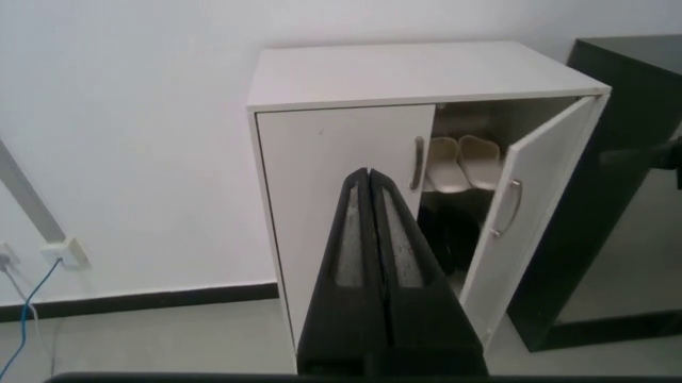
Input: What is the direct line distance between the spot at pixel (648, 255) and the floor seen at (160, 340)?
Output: 140.1 cm
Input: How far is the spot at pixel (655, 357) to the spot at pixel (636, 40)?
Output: 97.8 cm
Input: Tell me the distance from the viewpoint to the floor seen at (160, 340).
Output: 111.0 cm
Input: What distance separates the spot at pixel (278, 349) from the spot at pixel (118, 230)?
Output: 59.3 cm
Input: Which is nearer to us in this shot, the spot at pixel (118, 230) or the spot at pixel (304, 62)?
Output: The spot at pixel (304, 62)
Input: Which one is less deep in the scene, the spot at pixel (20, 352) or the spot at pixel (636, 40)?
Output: The spot at pixel (636, 40)
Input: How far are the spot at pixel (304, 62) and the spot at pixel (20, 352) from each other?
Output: 126.9 cm
